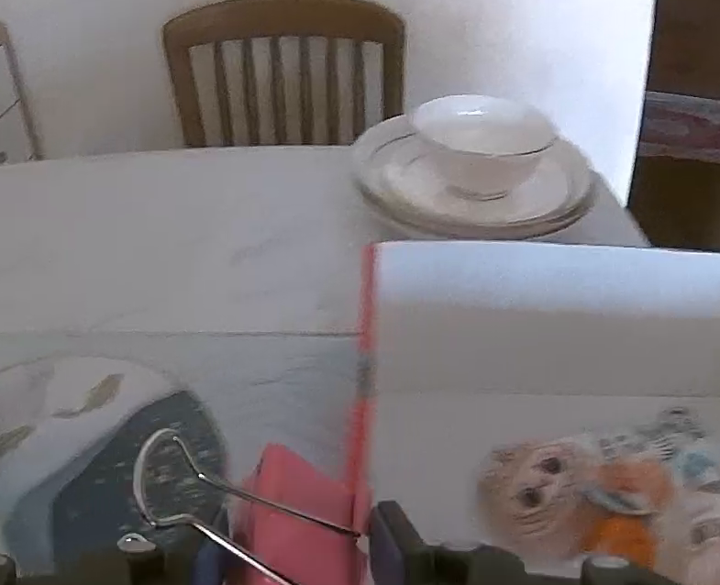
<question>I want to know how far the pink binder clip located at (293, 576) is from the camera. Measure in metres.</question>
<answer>0.130 metres</answer>
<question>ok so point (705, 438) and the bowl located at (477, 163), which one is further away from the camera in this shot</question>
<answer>the bowl located at (477, 163)</answer>
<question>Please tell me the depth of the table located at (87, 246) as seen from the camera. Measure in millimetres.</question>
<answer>570 millimetres</answer>
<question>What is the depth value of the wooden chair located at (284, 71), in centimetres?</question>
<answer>125.7 centimetres</answer>
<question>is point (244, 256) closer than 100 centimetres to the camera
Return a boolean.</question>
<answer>true</answer>
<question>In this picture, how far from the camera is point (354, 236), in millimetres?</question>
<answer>561 millimetres</answer>
